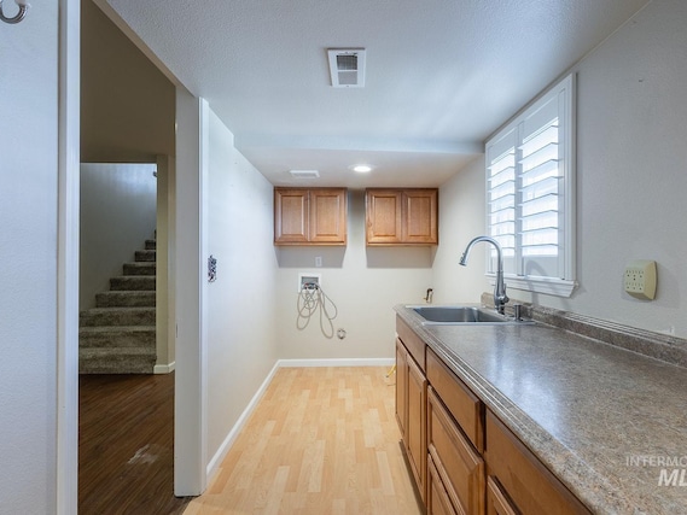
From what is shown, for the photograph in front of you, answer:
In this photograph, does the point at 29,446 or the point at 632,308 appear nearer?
the point at 29,446

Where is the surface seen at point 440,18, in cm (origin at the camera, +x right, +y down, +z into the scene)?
(36, -89, 121)

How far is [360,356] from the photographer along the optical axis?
3918mm

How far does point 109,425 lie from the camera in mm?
2582

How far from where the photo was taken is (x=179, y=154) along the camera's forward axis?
1.85 metres

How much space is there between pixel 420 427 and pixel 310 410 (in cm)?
141

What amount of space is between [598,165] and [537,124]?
52cm

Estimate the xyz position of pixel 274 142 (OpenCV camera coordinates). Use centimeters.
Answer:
(-49, -83, 243)

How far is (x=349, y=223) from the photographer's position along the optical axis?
12.7 ft

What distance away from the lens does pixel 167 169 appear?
3618 millimetres

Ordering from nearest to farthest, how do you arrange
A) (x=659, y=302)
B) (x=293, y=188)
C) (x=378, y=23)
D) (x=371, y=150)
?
(x=659, y=302) < (x=378, y=23) < (x=371, y=150) < (x=293, y=188)

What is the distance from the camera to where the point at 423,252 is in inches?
154

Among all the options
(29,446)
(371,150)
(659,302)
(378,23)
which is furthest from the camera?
(371,150)

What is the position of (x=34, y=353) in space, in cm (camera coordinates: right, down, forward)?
(-81, 25, 91)

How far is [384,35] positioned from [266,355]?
9.51 ft

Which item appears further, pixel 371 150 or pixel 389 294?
pixel 389 294

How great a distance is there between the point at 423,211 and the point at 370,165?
1048 mm

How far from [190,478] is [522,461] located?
5.83 feet

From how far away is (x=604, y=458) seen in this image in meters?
0.54

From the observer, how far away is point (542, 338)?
1343 mm

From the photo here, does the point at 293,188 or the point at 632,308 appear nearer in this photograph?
the point at 632,308

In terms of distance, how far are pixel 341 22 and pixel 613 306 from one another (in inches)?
60.0

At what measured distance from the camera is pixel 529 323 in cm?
163
